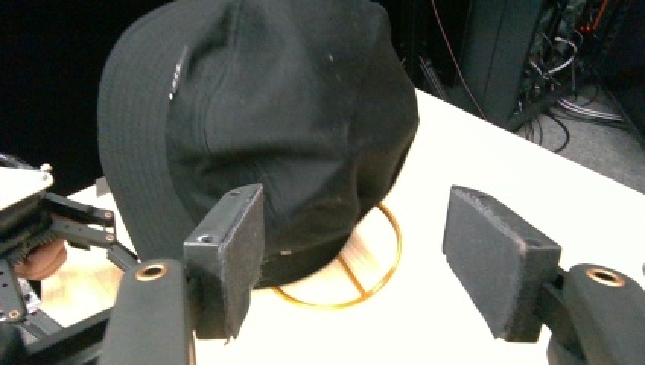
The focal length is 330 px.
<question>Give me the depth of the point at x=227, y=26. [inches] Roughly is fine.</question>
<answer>8 in.</answer>
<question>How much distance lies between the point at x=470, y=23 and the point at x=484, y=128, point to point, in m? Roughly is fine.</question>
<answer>0.99 m.</answer>
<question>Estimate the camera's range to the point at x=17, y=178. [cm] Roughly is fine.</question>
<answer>24 cm.</answer>
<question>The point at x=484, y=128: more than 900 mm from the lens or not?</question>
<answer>Nope.</answer>
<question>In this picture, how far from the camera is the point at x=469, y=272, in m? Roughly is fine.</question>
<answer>0.09 m.</answer>
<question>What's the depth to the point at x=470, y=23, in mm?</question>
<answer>1244 mm.</answer>
